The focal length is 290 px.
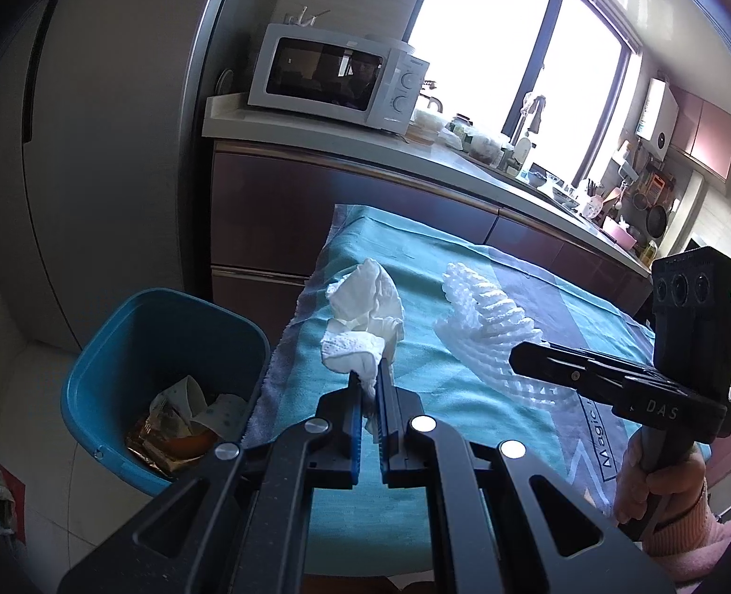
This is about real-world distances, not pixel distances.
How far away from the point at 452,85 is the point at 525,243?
0.823 meters

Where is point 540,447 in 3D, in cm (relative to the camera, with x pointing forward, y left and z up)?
(20.1, -15.7, -13.6)

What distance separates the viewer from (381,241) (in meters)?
0.388

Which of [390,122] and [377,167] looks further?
[390,122]

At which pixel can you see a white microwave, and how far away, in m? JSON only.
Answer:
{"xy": [336, 85], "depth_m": 0.611}

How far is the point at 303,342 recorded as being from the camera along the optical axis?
0.230 metres

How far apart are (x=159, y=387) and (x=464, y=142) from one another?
1324 mm

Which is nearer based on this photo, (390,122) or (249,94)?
(249,94)

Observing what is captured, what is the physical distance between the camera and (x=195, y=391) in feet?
1.085

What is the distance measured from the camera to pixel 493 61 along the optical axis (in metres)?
0.932

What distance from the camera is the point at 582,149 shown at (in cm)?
129.1

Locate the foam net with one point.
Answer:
(486, 320)

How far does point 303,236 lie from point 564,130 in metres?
1.665

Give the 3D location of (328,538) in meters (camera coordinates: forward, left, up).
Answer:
(0.119, 0.021, -0.135)

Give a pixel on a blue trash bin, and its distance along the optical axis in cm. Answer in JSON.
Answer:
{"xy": [142, 329], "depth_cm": 27.0}

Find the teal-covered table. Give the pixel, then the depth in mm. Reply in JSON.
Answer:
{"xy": [411, 254], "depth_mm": 387}

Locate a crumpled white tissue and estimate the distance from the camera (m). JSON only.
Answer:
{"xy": [364, 320], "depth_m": 0.133}

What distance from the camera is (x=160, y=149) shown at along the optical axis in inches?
15.11

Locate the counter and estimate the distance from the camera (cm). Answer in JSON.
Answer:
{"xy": [317, 136], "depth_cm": 52.8}

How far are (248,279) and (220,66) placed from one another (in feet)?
1.815

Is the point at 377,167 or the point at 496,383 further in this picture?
the point at 377,167

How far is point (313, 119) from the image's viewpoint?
0.658 meters

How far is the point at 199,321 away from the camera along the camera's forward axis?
28.9 cm
